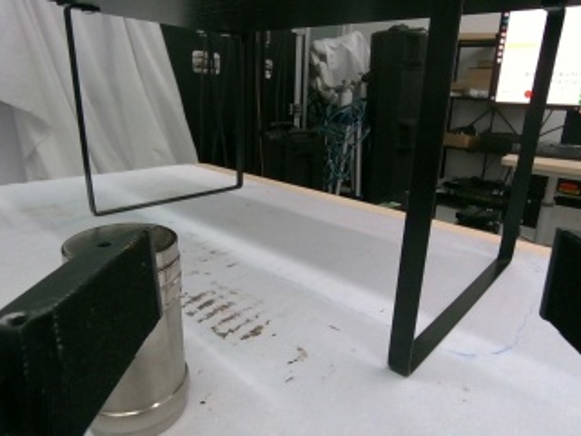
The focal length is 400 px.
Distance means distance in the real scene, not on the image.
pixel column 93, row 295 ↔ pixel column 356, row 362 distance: 0.165 m.
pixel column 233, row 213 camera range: 0.452 m.
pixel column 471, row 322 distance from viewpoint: 0.244 m.
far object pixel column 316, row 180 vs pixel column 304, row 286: Pixel column 316, row 180.
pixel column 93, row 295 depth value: 0.070 m.
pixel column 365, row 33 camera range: 3.097 m.
